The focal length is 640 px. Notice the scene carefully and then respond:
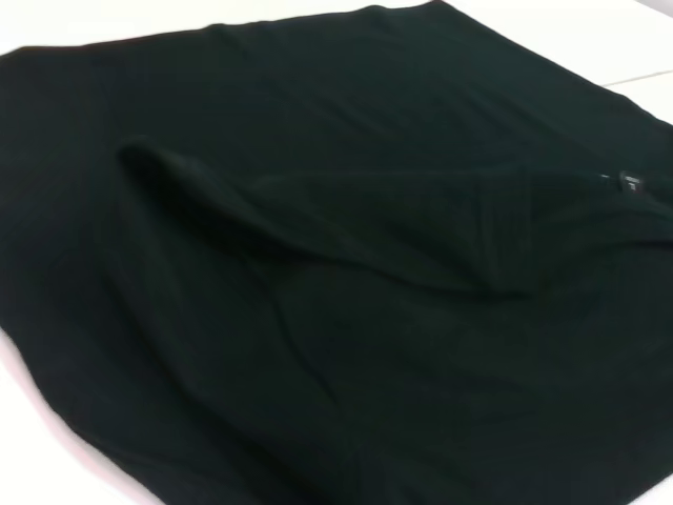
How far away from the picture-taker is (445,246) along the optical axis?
333 mm

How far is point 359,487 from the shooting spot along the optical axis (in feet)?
0.714

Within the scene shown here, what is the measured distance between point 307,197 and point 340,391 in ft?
0.419

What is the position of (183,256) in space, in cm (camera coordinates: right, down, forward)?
(-6.6, 0.0, 29.2)

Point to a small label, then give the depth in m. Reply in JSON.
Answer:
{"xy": [628, 182], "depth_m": 0.426}

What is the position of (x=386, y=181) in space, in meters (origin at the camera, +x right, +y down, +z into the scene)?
(0.033, -0.043, 0.369)

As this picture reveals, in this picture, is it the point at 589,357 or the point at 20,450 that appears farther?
the point at 589,357

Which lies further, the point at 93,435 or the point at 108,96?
the point at 108,96

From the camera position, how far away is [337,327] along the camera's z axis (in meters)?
0.274

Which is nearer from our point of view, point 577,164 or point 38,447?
point 38,447

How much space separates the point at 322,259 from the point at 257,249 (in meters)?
0.031

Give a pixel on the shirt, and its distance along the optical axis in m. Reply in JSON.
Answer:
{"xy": [337, 274], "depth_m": 0.298}

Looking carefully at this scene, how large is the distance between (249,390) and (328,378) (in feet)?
0.104

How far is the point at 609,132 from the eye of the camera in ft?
1.622

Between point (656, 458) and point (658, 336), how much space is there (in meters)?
0.077

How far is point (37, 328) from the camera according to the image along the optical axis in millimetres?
248

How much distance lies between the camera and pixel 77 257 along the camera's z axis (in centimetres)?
28.2

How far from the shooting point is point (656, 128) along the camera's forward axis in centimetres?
51.4

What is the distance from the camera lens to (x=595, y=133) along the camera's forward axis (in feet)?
1.601
